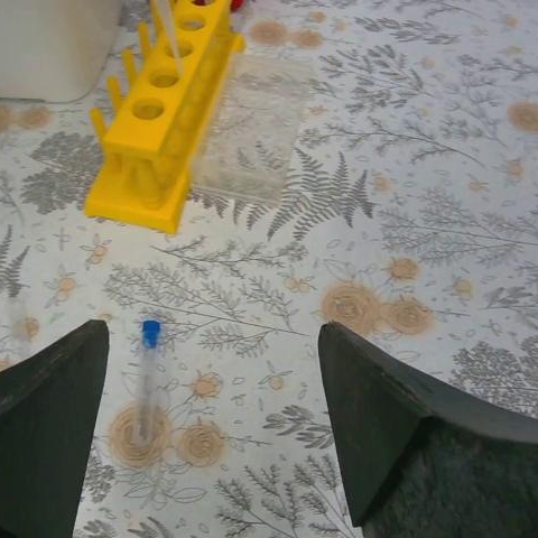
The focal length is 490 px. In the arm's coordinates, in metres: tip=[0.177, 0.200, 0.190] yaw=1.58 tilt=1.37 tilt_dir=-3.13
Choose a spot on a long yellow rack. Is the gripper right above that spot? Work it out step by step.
Long yellow rack: at (149, 140)
Where the gripper would land: (227, 440)
Offset right in the image ≈ -0.046 m
Offset up in the image ≈ 0.171 m
Image right, in the arm's axes = (cos(yaw), sin(yaw)) = (cos(1.58), sin(1.58)) = (-0.009, 1.000)
Image up, in the arm's axes = (-sin(yaw), cos(yaw)) = (-1.000, -0.009)
Move = offset right × image right + offset up × image up = -0.046 × (-0.009, 1.000) + 0.171 × (-1.000, -0.009) = (-0.171, -0.048) m
Target = tip + move = (0.177, 0.200) + (-0.171, -0.048) = (0.006, 0.152) m
Length of the move = √((-0.171)² + (-0.048)²) = 0.178 m
Lined up (within 0.02 m)? 0.178 ≥ 0.02, so no
